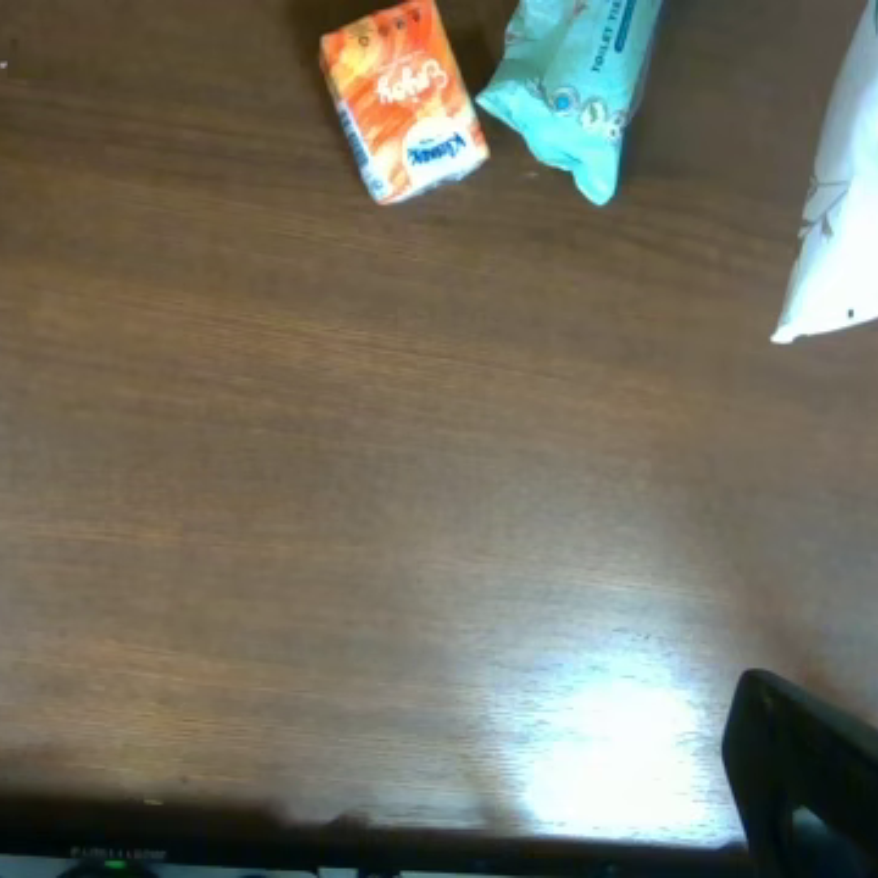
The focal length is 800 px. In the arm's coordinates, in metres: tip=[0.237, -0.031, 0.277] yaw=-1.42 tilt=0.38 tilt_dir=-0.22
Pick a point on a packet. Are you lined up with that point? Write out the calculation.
Packet: pixel (564, 93)
Going straight down, the gripper lands at: (250, 449)
Offset right in the image ≈ 0.130 m
Offset up in the image ≈ 0.157 m
Image right, in the arm's axes = (cos(yaw), sin(yaw)) = (cos(-1.42), sin(-1.42)) = (0.150, -0.989)
Image up, in the arm's axes = (-sin(yaw), cos(yaw)) = (0.989, 0.150)
Move = offset right × image right + offset up × image up = 0.130 × (0.150, -0.989) + 0.157 × (0.989, 0.150) = (0.175, -0.105) m
Goal = tip + move = (0.237, -0.031) + (0.175, -0.105) = (0.412, -0.136) m
Distance to move = √(0.175² + (-0.105)²) = 0.204 m
Lined up (within 0.02 m)? 0.204 ≥ 0.02, so no
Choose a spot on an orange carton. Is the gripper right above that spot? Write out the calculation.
Orange carton: pixel (391, 69)
Going straight down, the gripper lands at: (250, 449)
Offset right in the image ≈ 0.058 m
Offset up in the image ≈ 0.168 m
Image right, in the arm's axes = (cos(yaw), sin(yaw)) = (cos(-1.42), sin(-1.42)) = (0.150, -0.989)
Image up, in the arm's axes = (-sin(yaw), cos(yaw)) = (0.989, 0.150)
Move = offset right × image right + offset up × image up = 0.058 × (0.150, -0.989) + 0.168 × (0.989, 0.150) = (0.175, -0.032) m
Goal = tip + move = (0.237, -0.031) + (0.175, -0.032) = (0.412, -0.063) m
Distance to move = √(0.175² + (-0.032)²) = 0.178 m
Lined up (within 0.02 m)? 0.178 ≥ 0.02, so no
